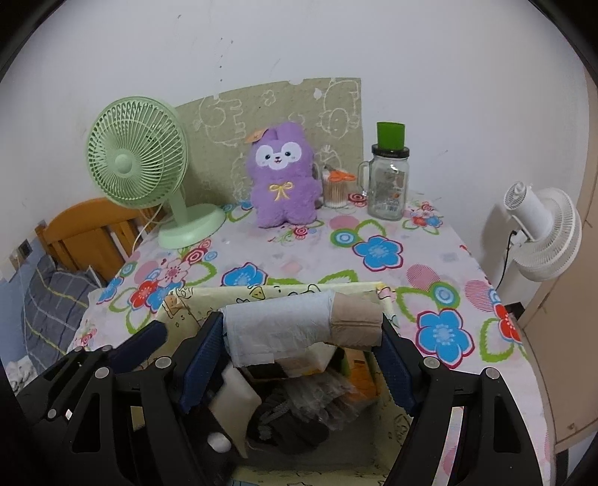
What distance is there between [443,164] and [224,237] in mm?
558

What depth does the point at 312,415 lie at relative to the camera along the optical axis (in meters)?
0.128

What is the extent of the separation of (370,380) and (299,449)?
75mm

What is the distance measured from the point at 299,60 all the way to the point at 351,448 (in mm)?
616

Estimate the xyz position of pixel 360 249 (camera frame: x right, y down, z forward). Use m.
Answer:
(0.103, -0.011, 0.366)

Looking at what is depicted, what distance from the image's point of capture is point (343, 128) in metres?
0.450

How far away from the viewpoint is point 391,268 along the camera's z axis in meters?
0.321

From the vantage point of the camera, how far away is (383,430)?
119mm

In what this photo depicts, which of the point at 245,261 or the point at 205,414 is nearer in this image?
the point at 205,414

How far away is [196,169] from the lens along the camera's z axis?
517mm

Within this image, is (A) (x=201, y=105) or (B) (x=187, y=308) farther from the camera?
(A) (x=201, y=105)

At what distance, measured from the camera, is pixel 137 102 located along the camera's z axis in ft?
0.759

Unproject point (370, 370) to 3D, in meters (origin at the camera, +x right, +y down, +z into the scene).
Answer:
(0.058, 0.091, 0.160)

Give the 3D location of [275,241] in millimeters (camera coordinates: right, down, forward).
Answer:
(-39, -26, 410)

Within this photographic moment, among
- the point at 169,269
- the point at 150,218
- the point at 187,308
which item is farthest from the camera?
the point at 150,218

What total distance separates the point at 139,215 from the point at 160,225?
0.339 ft

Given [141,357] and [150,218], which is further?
[150,218]

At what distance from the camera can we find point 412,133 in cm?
43.5

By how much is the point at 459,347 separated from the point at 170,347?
0.998 feet

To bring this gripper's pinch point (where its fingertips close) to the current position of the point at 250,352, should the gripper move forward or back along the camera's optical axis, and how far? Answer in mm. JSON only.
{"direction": "back", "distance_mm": 28}

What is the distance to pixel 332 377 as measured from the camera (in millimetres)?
138

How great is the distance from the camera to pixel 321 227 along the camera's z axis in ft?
1.407

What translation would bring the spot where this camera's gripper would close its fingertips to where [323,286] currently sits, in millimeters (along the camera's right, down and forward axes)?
(19, -13, 49)

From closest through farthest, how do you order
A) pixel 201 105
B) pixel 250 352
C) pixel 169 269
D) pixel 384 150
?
pixel 250 352 < pixel 384 150 < pixel 169 269 < pixel 201 105

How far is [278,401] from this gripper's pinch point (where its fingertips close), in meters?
0.070

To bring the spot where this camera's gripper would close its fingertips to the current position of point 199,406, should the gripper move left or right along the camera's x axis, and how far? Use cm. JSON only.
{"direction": "left", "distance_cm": 4.2}

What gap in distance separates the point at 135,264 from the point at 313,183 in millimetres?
415
